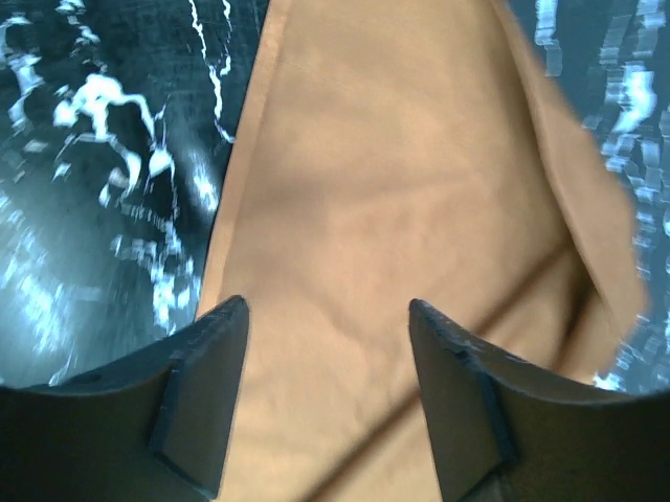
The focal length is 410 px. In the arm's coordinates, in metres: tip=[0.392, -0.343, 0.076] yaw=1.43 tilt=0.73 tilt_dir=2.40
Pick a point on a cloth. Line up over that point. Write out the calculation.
Cloth: at (412, 161)
Going straight down, the gripper lands at: (280, 265)
Gap right in the picture ≈ 0.072 m
Gap up in the picture ≈ 0.049 m
Picture right, in the arm's axes = (cos(yaw), sin(yaw)) = (cos(1.43), sin(1.43)) = (0.140, 0.990)
Picture up, in the arm's axes = (-sin(yaw), cos(yaw)) = (-0.990, 0.140)
Move = gap right · picture right + gap up · picture up = 0.072 · (0.140, 0.990) + 0.049 · (-0.990, 0.140) = (-0.038, 0.078) m
New position = tip + move = (0.392, -0.343) + (-0.038, 0.078) = (0.354, -0.265) m
Length of the move = √((-0.038)² + 0.078²) = 0.087 m
Lined up before moving (within 0.02 m)? 0.087 ≥ 0.02, so no
